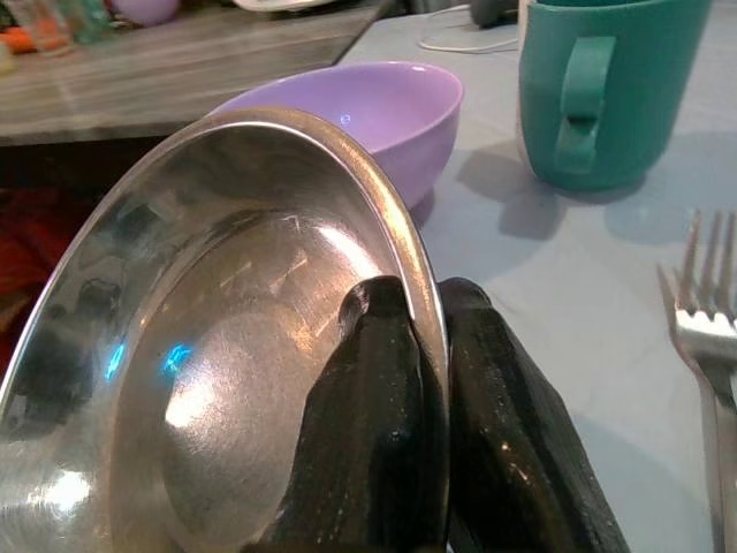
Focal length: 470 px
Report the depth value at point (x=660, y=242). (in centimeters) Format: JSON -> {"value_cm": 20.9}
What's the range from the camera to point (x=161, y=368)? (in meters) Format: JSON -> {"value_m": 0.162}
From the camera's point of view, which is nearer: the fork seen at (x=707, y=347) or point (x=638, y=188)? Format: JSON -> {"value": "fork seen at (x=707, y=347)"}
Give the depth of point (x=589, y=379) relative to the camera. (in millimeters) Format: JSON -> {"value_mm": 163}
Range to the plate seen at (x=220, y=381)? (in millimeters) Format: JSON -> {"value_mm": 146}
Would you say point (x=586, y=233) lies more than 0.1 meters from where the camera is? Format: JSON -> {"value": true}
